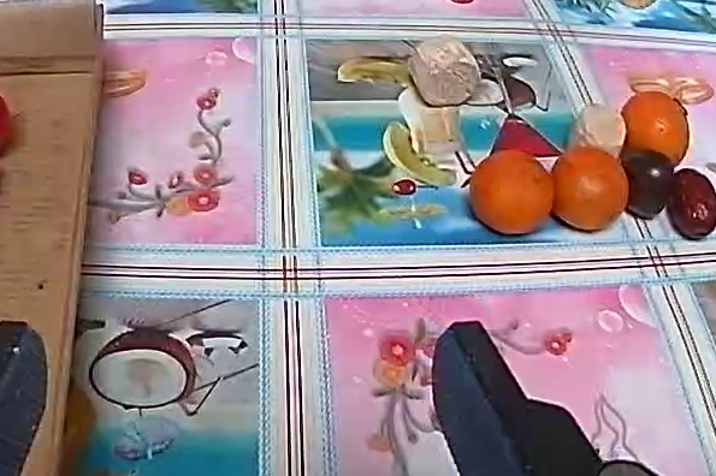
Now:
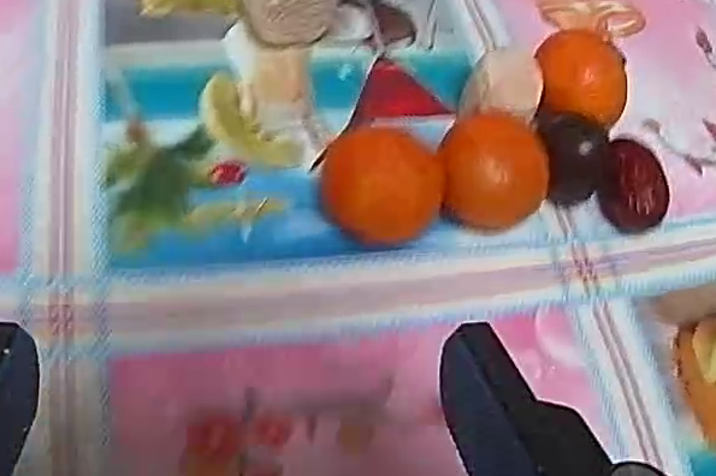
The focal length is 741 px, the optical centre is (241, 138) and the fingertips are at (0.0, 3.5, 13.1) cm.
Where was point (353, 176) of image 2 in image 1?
[489, 188]
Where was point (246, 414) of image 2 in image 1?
[418, 337]
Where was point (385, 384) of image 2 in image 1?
[513, 324]
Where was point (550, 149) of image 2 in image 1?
[630, 174]
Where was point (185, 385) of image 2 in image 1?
[378, 317]
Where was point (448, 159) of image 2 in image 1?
[556, 178]
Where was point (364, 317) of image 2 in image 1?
[499, 281]
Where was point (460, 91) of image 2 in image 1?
[566, 138]
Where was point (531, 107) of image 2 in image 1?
[617, 146]
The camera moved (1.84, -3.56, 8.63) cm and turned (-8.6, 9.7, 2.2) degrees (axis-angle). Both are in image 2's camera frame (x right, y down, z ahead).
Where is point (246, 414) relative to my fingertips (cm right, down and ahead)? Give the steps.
Same point in image 1: (418, 337)
Lens distortion: small
Corrected for the turn = (418, 337) rotated by (8.6, -9.7, -2.2) degrees = (291, 214)
Disparity in y = 214 − 414 = -200 px
Pixels from centre = 214 − 138 = 76 px
Depth = (focal length × move down − pixels from centre × move ahead) ÷ disparity = (741 × (-3.56) − 76 × 8.63) ÷ (-200) = (-2637.96 − 655.88) ÷ (-200) = -3293.84 ÷ (-200) = 16.5 cm
Right of the camera ≈ 0.1 cm
Down from the camera ≈ 6.5 cm
From the fingertips = (right, down, depth) − fingertips = (0.1, 6.5, 16.5) − (0.0, 3.5, 13.1) = (0.1, 3.0, 3.4) cm
Between the fingers? no
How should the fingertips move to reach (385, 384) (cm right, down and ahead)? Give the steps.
Same point in image 1: (513, 324)
Lens distortion: large, but it mostly cancels out here
Corrected for the turn = (513, 324) rotated by (8.6, -9.7, -2.2) degrees = (377, 196)
Disparity in y = 196 − 384 = -188 px
Pixels from centre = 196 − 138 = 58 px
Depth = (focal length × move down − pixels from centre × move ahead) ÷ disparity = (741 × (-3.56) − 58 × 8.63) ÷ (-188) = (-2637.96 − 500.54) ÷ (-188) = -3138.5 ÷ (-188) = 16.7 cm
Right of the camera ≈ 3.4 cm
Down from the camera ≈ 5.9 cm
From the fingertips = (right, down, depth) − fingertips = (3.4, 5.9, 16.7) − (0.0, 3.5, 13.1) = (3.4, 2.4, 3.6) cm
Between the fingers? no
